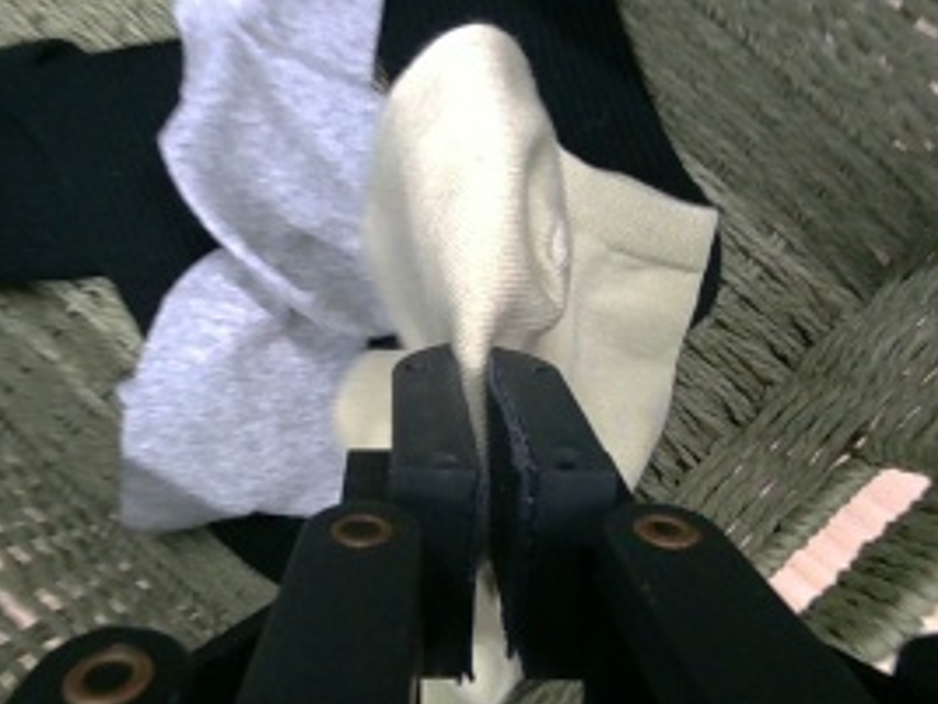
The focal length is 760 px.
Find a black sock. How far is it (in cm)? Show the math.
Location: (43, 197)
Opposite edges: (28, 43), (68, 278)
Span in pixels = sqrt((68 - 28)^2 + (278 - 43)^2) = 238 px
Actual span ≈ 7.4 cm
Distance from the camera = focal length * actual span / span in pixels = 760 * 7.4 / 238 = 23.6 cm
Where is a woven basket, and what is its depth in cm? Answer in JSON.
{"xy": [901, 85], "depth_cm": 19.5}
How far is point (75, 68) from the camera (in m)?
0.231
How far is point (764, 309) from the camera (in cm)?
23.3
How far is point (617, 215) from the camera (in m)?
0.209
